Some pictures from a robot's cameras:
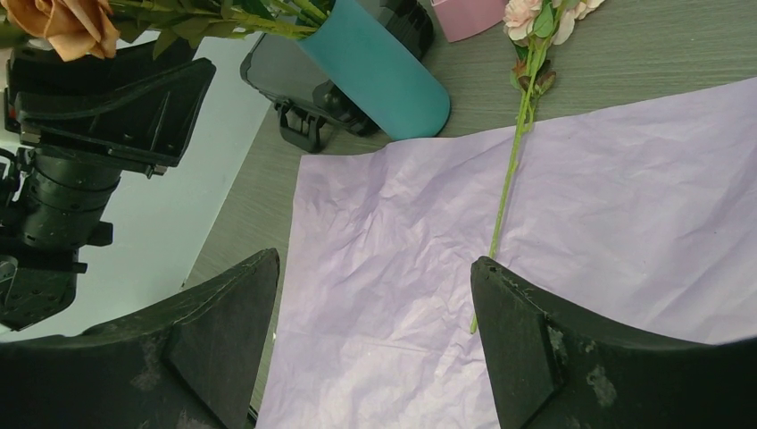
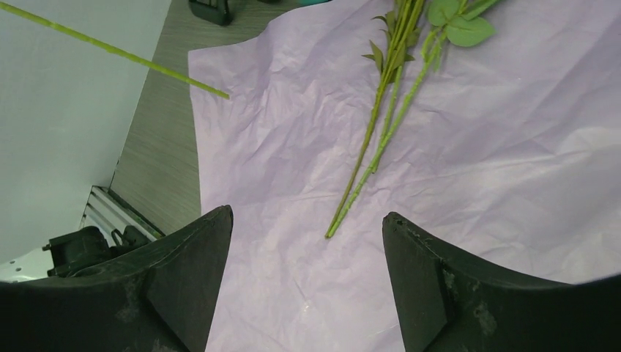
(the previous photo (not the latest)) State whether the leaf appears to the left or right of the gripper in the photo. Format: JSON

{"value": "left"}

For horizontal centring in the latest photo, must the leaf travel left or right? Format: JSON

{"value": "left"}

